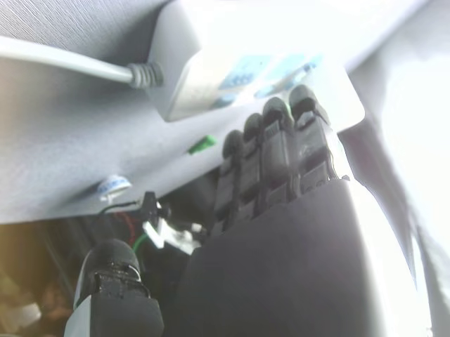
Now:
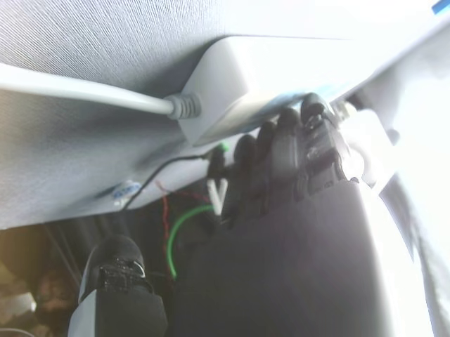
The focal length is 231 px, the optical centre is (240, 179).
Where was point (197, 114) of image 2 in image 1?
[160, 83]
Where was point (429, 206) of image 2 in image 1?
[425, 193]
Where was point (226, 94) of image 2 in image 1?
[183, 56]
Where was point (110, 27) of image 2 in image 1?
out of view
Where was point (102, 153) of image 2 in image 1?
[76, 138]
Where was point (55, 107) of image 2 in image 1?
[12, 75]
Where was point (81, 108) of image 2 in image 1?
[41, 79]
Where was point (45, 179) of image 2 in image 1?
[20, 166]
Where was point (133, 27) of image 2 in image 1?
out of view
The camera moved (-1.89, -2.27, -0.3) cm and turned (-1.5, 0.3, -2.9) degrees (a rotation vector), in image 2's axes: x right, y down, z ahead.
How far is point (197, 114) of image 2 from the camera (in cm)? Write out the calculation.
Match in image 1: (160, 83)
Lens distortion: small
With the camera's turn undone = (160, 83) rotated by (1.5, -0.3, 2.9) degrees = (163, 72)
Shift in y = 72 - 114 = -42 px
Pixels from centre = 72 - 179 = -107 px
Depth = (focal length · move down - pixels from centre · move ahead) / shift = (231 · (-2.27) - (-107) · (-0.3)) / (-42) = (-524.37 - 32.1) / (-42) = -556.47 / (-42) = 13.2 cm
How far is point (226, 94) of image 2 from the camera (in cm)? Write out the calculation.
Match in image 1: (183, 56)
Lens distortion: small
With the camera's turn undone = (183, 56) rotated by (1.5, -0.3, 2.9) degrees = (187, 45)
Shift in y = 45 - 94 = -49 px
Pixels from centre = 45 - 179 = -134 px
Depth = (focal length · move down - pixels from centre · move ahead) / shift = (231 · (-2.27) - (-134) · (-0.3)) / (-49) = (-524.37 - 40.2) / (-49) = -564.57 / (-49) = 11.5 cm
